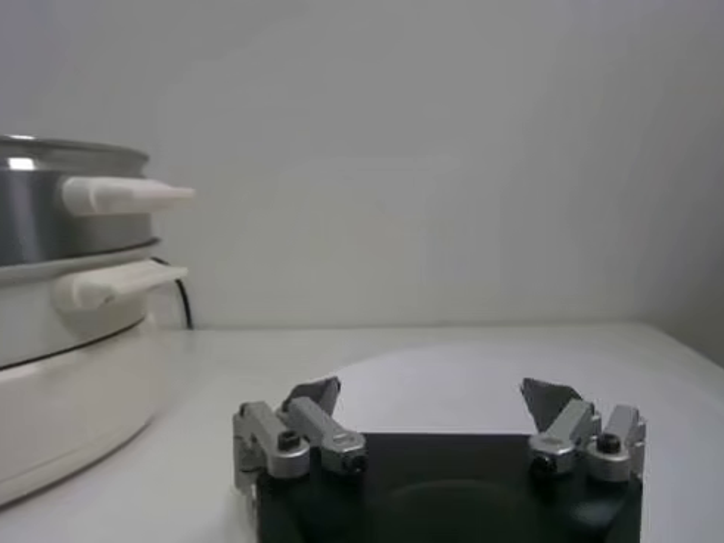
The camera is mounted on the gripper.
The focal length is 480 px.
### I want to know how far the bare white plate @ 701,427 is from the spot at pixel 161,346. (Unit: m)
They're about 0.429 meters apart.

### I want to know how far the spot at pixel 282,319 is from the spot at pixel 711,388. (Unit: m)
They're about 0.520 meters apart.

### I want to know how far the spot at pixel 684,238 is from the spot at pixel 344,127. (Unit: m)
They're about 0.478 meters apart.

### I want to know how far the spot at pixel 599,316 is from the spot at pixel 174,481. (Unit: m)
They're about 0.553 meters apart.

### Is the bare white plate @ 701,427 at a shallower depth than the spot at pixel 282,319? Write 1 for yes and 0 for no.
1

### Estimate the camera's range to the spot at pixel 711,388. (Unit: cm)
I'd say 40.9 centimeters.

